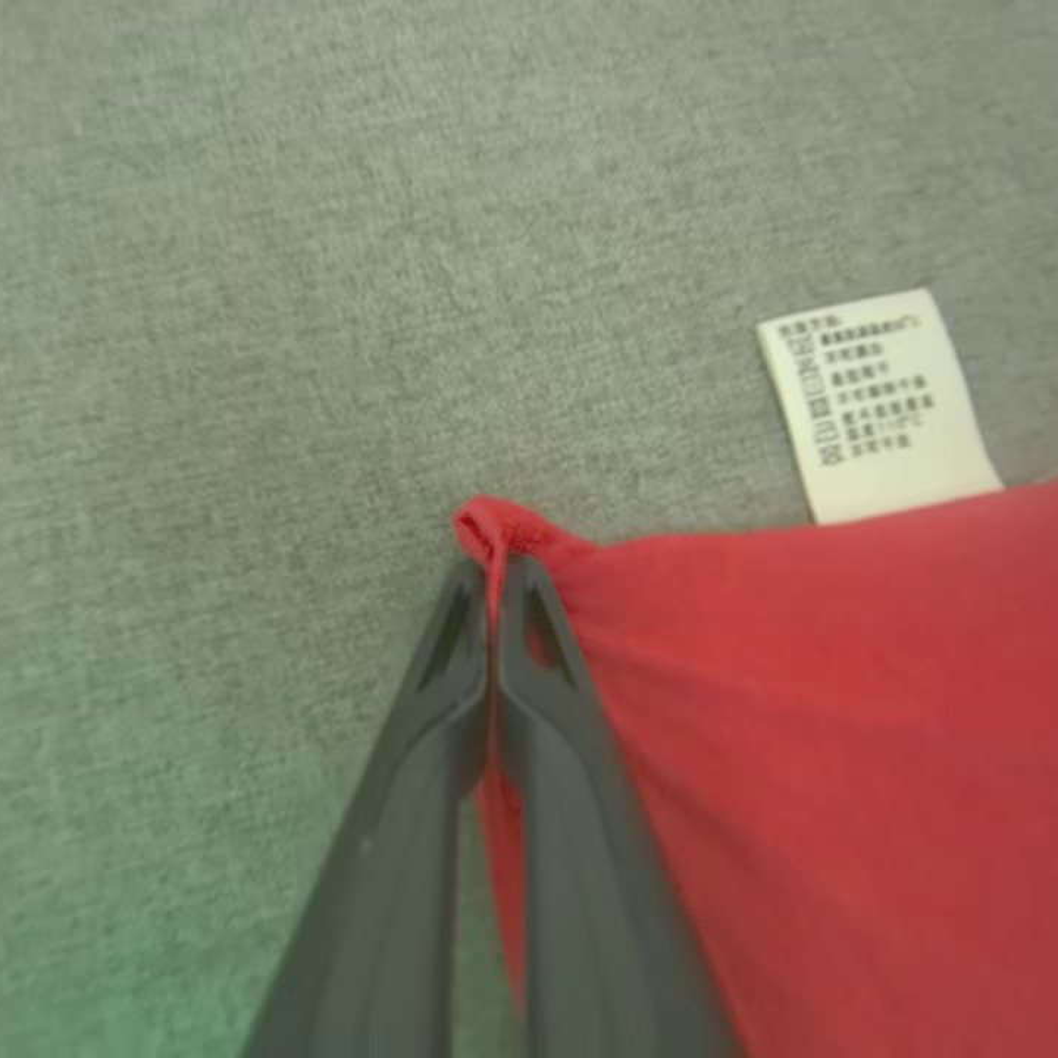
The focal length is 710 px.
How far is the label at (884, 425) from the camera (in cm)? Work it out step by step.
True size ≈ 3.0 cm
Edge pixels: (847, 304), (909, 507)
Size in pixels = √((909 − 847)² + (507 − 304)²) = 212 px
Depth = focal length × true size ÷ size in pixels = 710 × 3.0 ÷ 212 = 10.0 cm
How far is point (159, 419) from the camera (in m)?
0.090
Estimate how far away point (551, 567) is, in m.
0.094
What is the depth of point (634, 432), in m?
0.094
